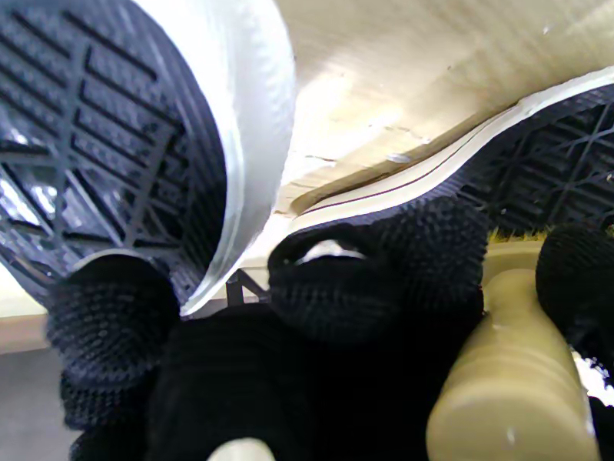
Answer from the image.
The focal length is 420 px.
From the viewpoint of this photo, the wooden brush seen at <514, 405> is 5.4cm away.
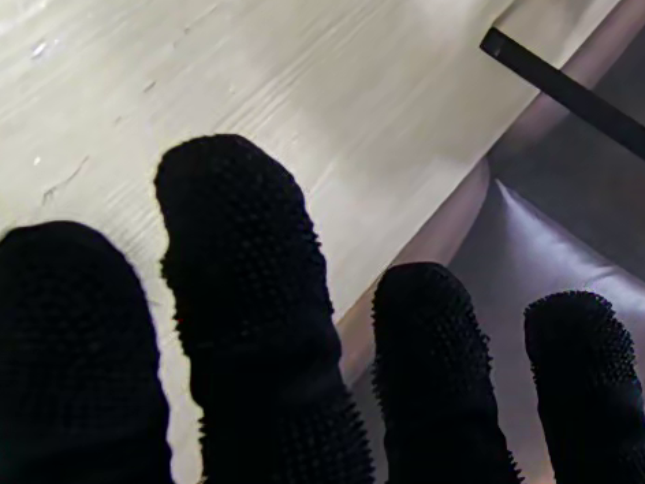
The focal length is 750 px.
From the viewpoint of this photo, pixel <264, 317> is 8.0cm away.
